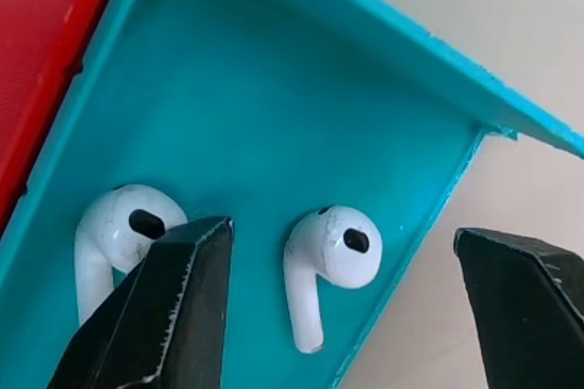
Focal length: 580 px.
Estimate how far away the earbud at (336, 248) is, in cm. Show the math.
Actual size ≈ 2.4 cm
Edge pixels: (290, 309), (363, 215)
Size in the image = √((363 − 290)² + (309 − 215)²) = 119 px
Depth = focal length × actual size / size in the image = 580 × 2.4 / 119 = 11.7 cm
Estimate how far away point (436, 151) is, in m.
0.120
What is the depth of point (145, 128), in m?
0.098
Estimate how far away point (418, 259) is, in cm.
12.6
